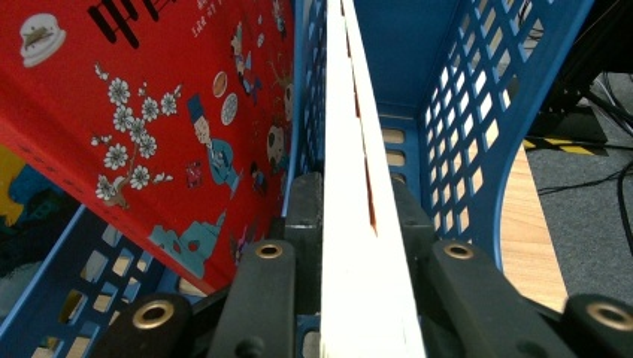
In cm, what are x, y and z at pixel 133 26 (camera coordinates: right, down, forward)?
(-5.0, -4.2, 8.9)

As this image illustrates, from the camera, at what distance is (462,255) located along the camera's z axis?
0.227 ft

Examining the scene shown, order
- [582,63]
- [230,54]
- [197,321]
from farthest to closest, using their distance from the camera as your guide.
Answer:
[582,63], [230,54], [197,321]

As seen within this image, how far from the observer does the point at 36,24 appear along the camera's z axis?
0.216 feet

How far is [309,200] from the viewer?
0.089 m

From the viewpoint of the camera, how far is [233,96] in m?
0.143

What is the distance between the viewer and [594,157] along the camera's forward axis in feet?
3.413

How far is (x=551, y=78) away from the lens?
0.104 metres

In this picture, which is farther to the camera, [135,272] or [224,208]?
[135,272]

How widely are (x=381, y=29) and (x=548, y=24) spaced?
0.442ft

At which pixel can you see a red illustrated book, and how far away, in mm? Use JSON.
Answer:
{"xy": [150, 112], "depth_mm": 97}

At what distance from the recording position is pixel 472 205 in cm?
14.7

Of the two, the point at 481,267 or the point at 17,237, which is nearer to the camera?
the point at 481,267

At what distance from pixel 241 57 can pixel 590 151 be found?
4.270 feet

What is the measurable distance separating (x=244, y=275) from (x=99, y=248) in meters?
0.112

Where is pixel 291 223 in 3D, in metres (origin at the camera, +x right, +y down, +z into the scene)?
(-0.006, 0.011, 0.079)

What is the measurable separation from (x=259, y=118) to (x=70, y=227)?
3.70 inches

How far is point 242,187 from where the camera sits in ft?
0.510

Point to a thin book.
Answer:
(356,185)
